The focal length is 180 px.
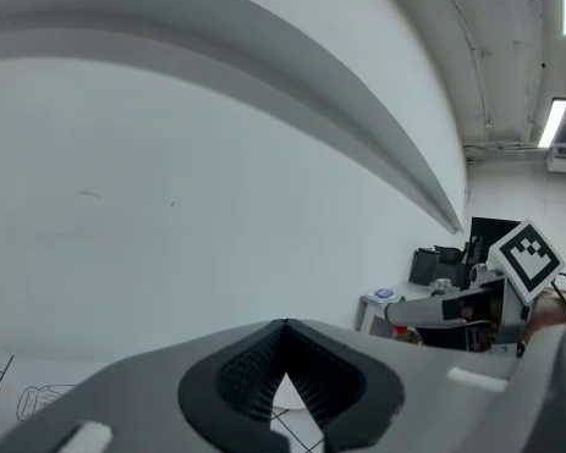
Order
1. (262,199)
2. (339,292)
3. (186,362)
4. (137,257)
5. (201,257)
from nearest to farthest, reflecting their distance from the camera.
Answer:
(186,362), (137,257), (201,257), (262,199), (339,292)

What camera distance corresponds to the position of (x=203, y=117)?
36.7 centimetres

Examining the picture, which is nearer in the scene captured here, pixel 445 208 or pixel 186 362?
pixel 186 362

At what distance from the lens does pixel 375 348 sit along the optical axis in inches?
2.66

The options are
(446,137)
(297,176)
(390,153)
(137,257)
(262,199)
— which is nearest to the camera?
(137,257)

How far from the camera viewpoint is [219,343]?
3.03 inches

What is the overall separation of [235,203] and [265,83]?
0.346m

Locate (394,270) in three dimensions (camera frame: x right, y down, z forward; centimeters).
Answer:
(67.4, 26.4, 99.4)

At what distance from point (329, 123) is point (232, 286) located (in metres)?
0.597

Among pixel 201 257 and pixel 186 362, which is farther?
pixel 201 257

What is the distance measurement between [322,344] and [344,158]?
67.0 centimetres

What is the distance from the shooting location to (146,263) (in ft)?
1.076

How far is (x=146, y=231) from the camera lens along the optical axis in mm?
326

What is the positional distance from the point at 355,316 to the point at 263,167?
779mm

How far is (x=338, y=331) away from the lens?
0.090m

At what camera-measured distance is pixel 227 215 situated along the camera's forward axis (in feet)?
1.386

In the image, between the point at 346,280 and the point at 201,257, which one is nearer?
the point at 201,257

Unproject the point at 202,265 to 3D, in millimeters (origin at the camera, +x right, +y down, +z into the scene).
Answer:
(-184, 88, 397)

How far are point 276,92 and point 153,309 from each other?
2.078 feet

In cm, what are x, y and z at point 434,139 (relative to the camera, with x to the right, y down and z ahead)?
(96.7, -57.1, 92.4)

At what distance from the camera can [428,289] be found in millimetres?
991

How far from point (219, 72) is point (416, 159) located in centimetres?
95.1

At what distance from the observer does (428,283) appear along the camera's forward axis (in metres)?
1.064
